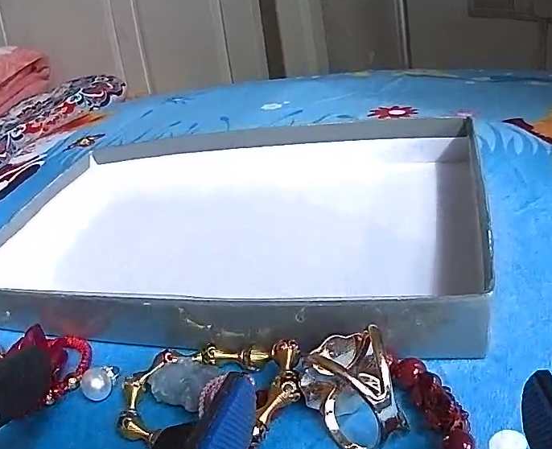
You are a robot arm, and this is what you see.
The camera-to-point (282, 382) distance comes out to 16 centimetres.
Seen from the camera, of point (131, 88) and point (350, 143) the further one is point (131, 88).
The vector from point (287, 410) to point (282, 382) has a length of 2 centimetres.
